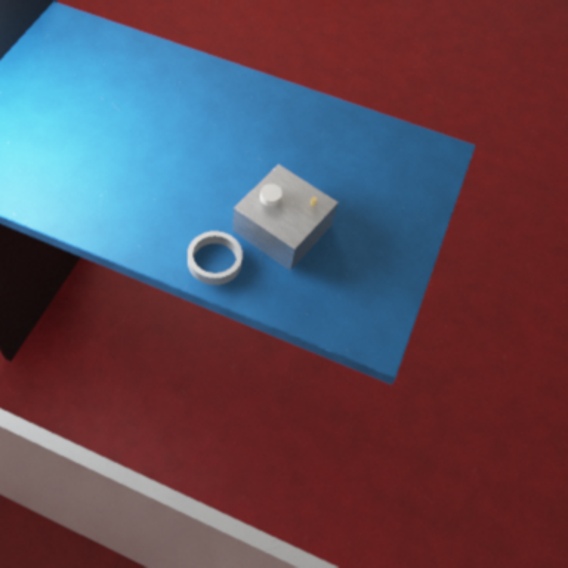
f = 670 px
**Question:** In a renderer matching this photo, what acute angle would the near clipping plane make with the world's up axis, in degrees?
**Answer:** About 59 degrees

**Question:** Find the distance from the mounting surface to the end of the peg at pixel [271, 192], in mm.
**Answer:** About 15 millimetres

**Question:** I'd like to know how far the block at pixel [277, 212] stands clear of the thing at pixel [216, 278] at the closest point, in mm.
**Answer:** About 24 millimetres

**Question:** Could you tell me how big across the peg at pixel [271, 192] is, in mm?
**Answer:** About 36 millimetres

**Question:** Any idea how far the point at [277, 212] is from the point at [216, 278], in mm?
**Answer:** About 152 millimetres

